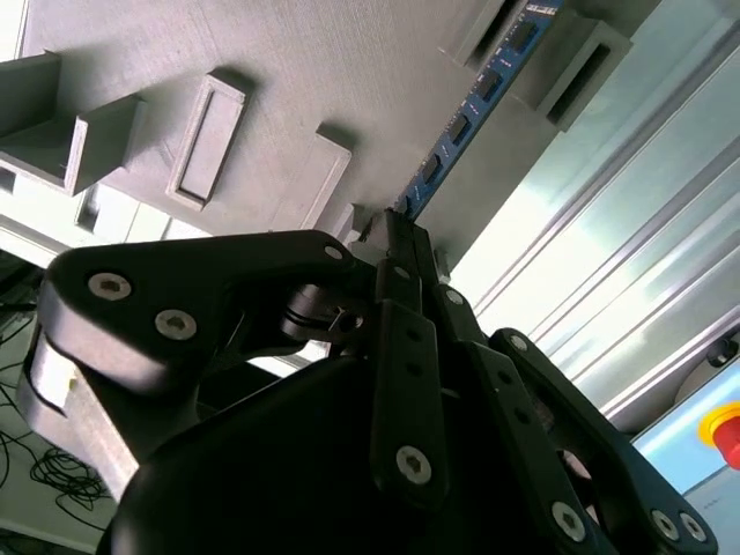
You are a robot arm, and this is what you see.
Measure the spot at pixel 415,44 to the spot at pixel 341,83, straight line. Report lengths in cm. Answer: 3 centimeters.
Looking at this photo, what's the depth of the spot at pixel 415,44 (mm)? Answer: 177 millimeters.
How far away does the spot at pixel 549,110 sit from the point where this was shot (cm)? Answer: 17 centimeters.
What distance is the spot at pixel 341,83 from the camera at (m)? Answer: 0.19 meters.
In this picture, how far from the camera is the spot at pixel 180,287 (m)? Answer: 0.08 meters.
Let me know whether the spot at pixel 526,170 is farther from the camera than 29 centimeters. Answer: Nope.
